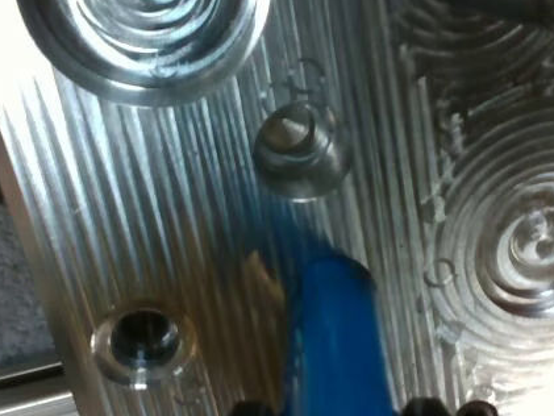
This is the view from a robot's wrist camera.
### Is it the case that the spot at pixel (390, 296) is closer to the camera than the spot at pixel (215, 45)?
No.

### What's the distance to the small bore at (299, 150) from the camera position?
14.3cm.

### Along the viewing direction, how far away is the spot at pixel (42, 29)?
12.8cm.

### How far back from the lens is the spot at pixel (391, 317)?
15.8cm.

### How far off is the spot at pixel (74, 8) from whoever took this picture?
12.8cm.

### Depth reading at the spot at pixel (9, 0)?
12.6cm.

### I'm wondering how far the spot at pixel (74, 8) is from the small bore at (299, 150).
4.4cm.

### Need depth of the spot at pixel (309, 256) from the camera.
15.0cm.

